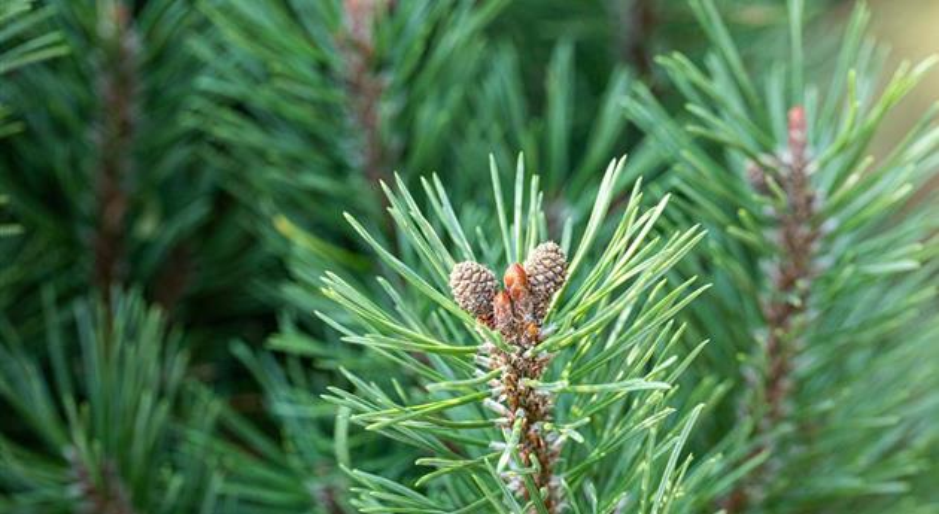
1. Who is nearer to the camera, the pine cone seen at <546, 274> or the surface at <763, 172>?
pine cone seen at <546, 274>
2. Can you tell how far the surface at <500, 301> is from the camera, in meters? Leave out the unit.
0.402
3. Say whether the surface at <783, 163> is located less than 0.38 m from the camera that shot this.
Nope
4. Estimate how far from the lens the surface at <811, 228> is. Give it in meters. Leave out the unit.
0.505
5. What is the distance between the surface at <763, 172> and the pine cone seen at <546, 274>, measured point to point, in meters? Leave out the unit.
0.127
